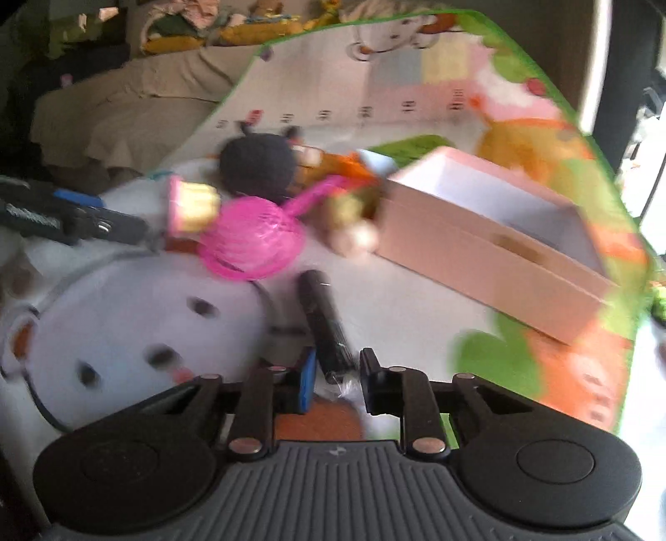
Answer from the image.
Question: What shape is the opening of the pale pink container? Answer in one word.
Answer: Rectangular

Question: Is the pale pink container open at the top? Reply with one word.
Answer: Yes

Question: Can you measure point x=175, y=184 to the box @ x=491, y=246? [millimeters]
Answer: 249 mm

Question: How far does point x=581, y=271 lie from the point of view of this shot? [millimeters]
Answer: 180 mm

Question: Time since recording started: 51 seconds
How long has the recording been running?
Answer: It has been running for 51 seconds.

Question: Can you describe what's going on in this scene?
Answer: A black gripper reaches over a colourful mat printed with cartoon animals, with a dark cylindrical object near its jaws. Beyond it are a small pile of mixed items, including a bright pink strainer-like toy, and an open pale pink container. A beige covered piece of furniture with more items on it is in the background.

